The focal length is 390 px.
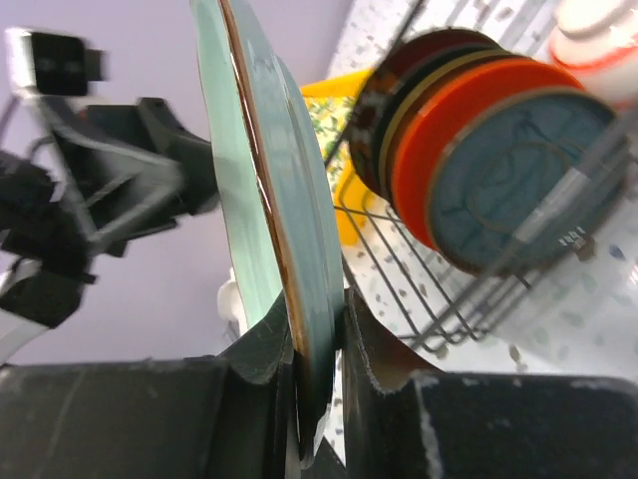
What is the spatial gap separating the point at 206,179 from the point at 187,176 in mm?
16

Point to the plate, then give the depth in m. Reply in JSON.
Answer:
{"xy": [299, 229], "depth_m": 0.097}

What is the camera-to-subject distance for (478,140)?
24.3cm

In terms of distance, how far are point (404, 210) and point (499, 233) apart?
2.72 inches

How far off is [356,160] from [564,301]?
0.205 m

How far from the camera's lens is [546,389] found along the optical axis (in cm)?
3.2

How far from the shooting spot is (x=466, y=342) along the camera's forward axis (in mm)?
357

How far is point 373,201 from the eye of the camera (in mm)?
537

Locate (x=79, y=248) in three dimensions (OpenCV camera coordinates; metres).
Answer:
(-0.208, 0.003, 0.325)

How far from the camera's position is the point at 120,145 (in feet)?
0.750

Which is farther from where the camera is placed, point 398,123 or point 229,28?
point 398,123

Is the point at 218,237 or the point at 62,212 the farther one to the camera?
the point at 218,237

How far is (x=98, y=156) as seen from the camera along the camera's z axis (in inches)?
9.29

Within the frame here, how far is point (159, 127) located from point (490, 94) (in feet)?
0.749

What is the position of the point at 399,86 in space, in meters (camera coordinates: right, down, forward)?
(0.054, -0.118, 0.290)

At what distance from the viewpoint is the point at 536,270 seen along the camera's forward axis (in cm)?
31.8

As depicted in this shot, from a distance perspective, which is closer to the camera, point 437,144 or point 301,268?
point 301,268

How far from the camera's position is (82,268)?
0.338 metres
